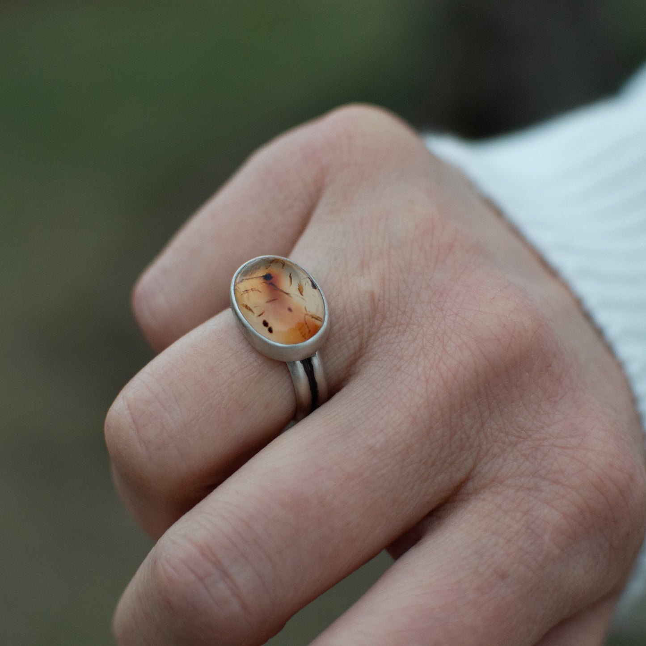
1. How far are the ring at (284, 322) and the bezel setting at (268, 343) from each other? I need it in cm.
Approximately 0.4 centimeters
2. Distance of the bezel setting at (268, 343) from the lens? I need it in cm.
Approximately 12.2 centimeters
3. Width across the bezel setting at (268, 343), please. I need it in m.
Approximately 0.011 meters
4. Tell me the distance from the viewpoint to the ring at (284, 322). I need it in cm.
Approximately 12.4 centimeters
